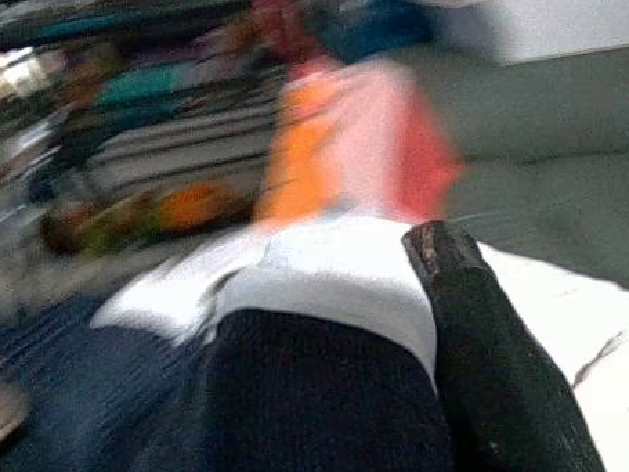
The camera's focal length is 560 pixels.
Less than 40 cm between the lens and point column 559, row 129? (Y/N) N
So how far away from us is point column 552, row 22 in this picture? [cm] 85.0
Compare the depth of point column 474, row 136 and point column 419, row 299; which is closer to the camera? point column 419, row 299
